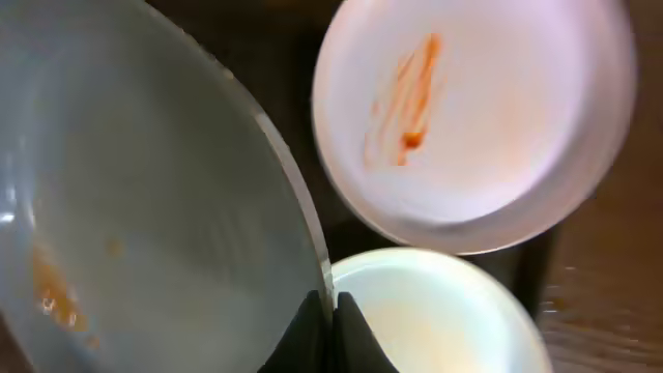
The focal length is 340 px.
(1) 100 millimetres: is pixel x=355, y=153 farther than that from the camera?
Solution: yes
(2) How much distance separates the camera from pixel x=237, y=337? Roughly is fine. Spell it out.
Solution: one hundred nineteen millimetres
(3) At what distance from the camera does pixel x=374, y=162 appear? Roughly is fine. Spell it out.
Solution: two hundred eighteen millimetres
